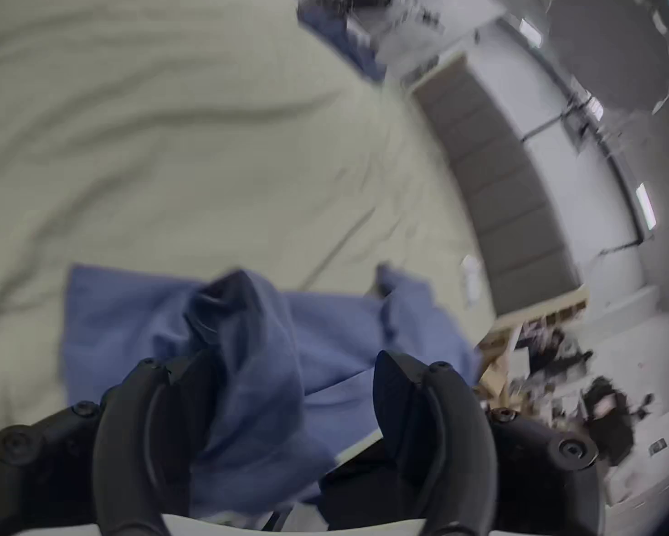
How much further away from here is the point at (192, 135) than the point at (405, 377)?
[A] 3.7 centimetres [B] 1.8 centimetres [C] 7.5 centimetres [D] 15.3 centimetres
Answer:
[C]
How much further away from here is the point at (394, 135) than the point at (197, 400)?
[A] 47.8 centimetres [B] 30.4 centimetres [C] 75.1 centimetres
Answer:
[A]
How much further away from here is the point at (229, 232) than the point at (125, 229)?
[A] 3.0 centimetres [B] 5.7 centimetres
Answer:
[B]
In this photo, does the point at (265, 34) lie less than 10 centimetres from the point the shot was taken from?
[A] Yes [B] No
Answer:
[B]
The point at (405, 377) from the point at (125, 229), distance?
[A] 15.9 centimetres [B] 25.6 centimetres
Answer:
[A]
